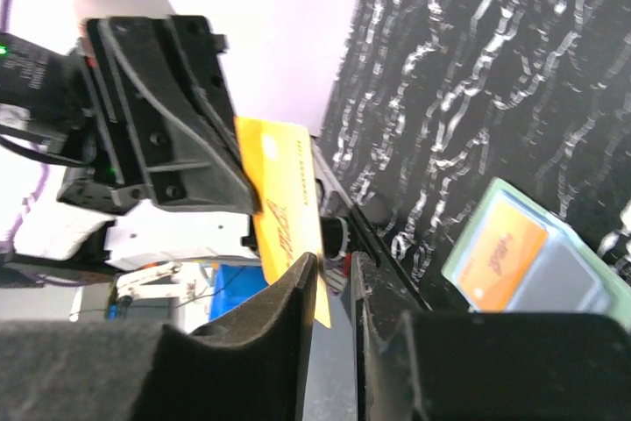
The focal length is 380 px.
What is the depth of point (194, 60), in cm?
20.2
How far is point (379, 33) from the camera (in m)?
0.560
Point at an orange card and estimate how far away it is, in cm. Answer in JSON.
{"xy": [513, 237], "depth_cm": 28.9}
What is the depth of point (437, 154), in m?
0.403
